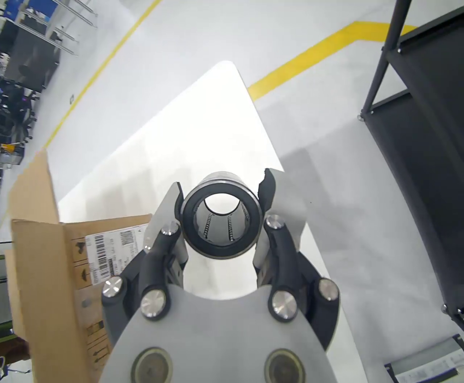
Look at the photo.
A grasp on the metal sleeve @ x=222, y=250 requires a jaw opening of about 4.9 centimetres.
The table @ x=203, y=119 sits 32.3 centimetres from the camera.
